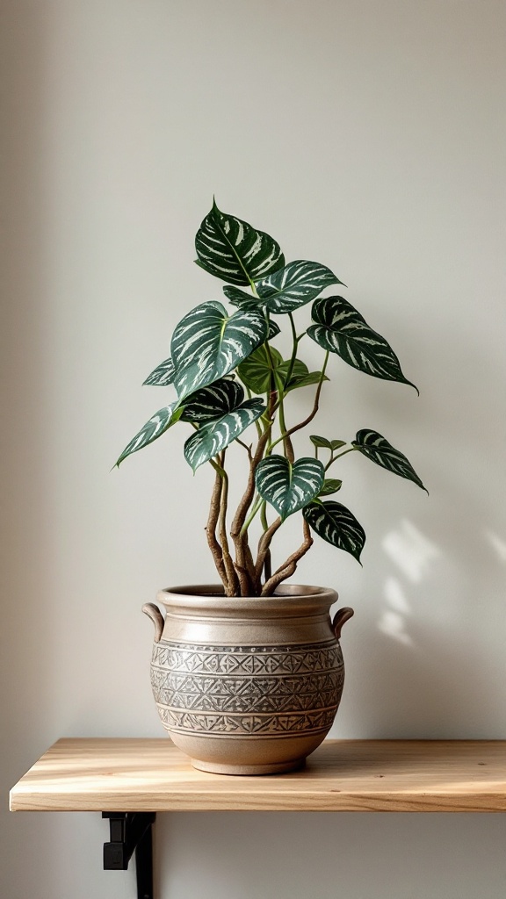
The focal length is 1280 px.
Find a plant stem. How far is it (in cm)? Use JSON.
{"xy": [223, 532], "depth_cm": 152.6}
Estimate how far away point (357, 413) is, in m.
1.700
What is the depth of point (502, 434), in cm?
170.1
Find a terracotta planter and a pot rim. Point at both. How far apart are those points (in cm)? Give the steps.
Terracotta planter: at (248, 674), depth ≈ 143.9 cm
Pot rim: at (250, 603), depth ≈ 145.3 cm
Offset across the image ≈ 7.8 cm
Depth offset = 145.3 - 143.9 = 1.4 cm
Distance = √(offset across the image² + depth offset²) = √(7.8² + 1.4²) = 7.9 cm
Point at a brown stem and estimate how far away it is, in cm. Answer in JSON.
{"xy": [238, 523], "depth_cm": 149.8}
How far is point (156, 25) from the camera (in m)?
1.720
